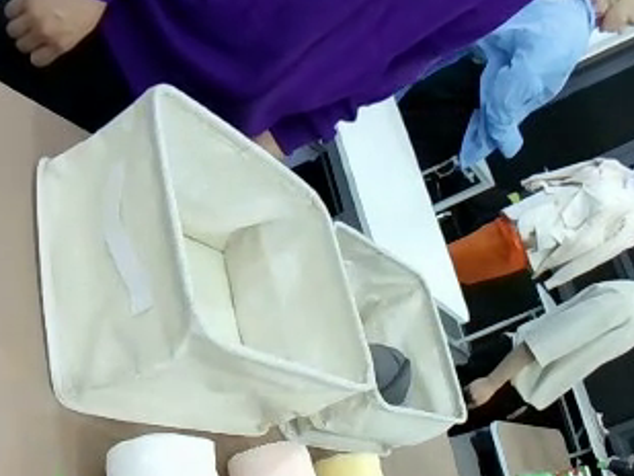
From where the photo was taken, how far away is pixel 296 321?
0.741 meters

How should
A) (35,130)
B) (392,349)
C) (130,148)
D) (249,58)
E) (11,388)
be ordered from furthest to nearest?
(392,349) → (249,58) → (35,130) → (130,148) → (11,388)

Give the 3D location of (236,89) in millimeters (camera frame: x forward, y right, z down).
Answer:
(743, -81, -152)

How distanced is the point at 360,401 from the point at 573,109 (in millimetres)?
4589

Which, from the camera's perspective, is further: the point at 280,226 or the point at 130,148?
the point at 280,226

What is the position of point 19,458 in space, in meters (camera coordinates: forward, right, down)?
(0.445, -0.196, 0.143)

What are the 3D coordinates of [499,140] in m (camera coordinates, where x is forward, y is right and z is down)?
(2.211, 0.557, -0.301)

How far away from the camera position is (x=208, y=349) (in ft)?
1.563

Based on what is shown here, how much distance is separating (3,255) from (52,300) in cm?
5.1

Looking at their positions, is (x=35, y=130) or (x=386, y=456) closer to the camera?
(x=35, y=130)

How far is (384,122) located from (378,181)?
14.64 inches

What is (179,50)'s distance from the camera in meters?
0.720

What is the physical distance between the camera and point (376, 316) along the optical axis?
1040mm

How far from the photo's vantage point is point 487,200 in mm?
4686

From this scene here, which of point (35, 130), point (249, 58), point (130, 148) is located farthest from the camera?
point (249, 58)

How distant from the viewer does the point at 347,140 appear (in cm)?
157.0

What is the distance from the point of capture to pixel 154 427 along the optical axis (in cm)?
58.4

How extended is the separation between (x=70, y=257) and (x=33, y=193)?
0.076m

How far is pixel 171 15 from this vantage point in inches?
27.66

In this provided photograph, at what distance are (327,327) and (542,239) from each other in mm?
2589

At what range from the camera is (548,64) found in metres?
2.097

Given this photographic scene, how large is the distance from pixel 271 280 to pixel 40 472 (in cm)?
35.9

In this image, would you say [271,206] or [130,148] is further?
[271,206]
